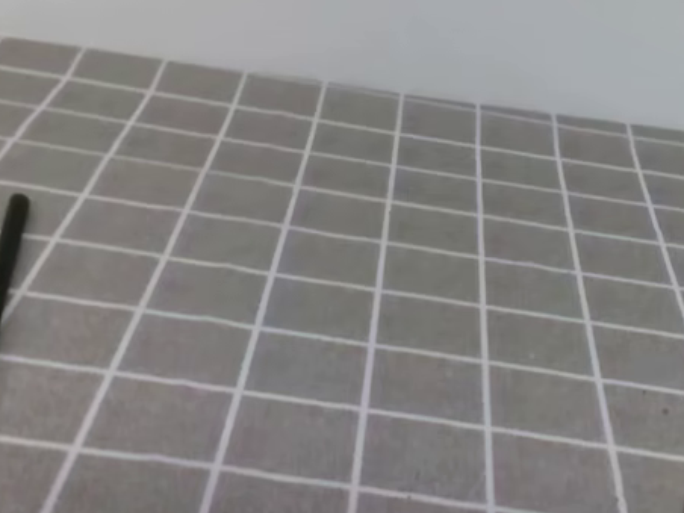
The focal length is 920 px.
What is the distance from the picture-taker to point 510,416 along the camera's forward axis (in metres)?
0.356

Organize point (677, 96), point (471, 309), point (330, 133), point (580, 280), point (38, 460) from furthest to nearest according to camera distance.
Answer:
point (677, 96), point (330, 133), point (580, 280), point (471, 309), point (38, 460)

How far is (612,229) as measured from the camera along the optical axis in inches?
19.04

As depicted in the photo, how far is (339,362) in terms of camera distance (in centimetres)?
37.0

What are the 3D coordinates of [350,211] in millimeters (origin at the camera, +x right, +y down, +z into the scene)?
(4, -23, 467)

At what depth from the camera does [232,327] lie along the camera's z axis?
0.380 metres

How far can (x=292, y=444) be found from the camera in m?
0.330

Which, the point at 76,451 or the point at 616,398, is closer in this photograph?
the point at 76,451

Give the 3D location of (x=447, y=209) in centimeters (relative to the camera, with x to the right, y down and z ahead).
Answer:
(5.5, -2.5, 48.0)

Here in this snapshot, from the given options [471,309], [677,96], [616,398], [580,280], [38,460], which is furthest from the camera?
[677,96]

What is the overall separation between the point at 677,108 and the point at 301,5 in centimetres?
24.2

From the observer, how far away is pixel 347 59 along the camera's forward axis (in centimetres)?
57.1

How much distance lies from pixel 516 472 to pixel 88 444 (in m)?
0.153

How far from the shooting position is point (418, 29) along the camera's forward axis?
0.557 meters

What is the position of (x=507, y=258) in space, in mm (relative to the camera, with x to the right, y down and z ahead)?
(81, 1, 449)

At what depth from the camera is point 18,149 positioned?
1.543 feet

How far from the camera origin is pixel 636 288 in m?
0.441

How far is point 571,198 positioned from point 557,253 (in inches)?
2.26

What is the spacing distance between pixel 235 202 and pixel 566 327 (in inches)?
6.77

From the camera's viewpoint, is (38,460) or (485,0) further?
(485,0)

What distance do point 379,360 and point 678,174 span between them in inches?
10.48

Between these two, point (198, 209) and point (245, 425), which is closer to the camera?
point (245, 425)

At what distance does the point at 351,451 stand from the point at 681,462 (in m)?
0.128
